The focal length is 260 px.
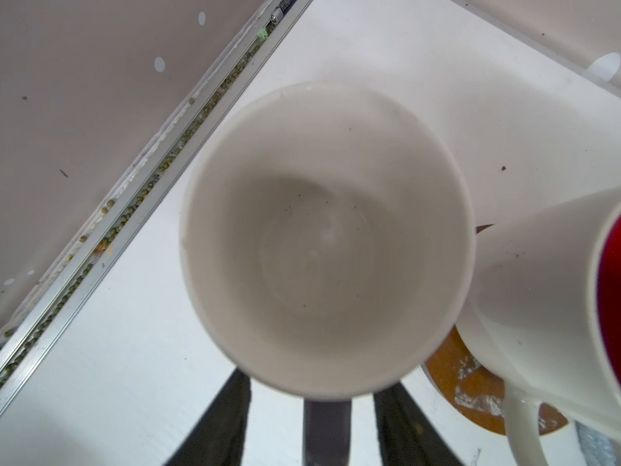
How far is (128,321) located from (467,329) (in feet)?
0.630

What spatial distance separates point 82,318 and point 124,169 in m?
0.118

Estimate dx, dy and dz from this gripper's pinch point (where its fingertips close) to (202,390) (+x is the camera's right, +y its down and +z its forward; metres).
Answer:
(-0.062, 0.037, 0.060)

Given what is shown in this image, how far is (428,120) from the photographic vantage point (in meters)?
0.184

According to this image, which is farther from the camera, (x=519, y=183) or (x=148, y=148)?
(x=148, y=148)

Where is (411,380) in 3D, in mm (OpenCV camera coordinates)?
(60, 82, 158)

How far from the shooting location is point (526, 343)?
0.313 ft

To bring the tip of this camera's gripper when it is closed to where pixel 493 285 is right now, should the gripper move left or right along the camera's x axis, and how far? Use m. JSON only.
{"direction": "right", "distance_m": 0.077}

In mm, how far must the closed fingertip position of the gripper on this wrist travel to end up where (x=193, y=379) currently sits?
97

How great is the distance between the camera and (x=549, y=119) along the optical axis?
0.608 ft

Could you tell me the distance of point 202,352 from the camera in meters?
0.159

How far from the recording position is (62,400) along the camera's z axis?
0.504ft

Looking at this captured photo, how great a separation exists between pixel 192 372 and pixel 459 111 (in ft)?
0.781

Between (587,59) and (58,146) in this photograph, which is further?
(587,59)

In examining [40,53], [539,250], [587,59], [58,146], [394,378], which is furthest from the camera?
[587,59]

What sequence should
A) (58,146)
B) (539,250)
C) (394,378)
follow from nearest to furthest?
(394,378) → (539,250) → (58,146)

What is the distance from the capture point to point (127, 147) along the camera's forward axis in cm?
21.2

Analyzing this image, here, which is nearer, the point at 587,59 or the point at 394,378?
the point at 394,378

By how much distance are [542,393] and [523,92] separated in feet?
0.616

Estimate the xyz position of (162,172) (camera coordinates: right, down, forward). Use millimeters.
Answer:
(-130, -50, 229)

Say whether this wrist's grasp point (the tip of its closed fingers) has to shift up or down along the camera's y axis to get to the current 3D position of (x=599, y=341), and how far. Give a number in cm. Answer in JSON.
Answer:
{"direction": "up", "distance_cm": 2.1}

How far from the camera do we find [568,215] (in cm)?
9.1

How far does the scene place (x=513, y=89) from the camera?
188mm

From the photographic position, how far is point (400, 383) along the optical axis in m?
0.082

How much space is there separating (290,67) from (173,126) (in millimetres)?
119

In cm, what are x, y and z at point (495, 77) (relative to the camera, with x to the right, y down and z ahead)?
(13.5, -10.6, 19.0)

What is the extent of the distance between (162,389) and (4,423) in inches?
3.51
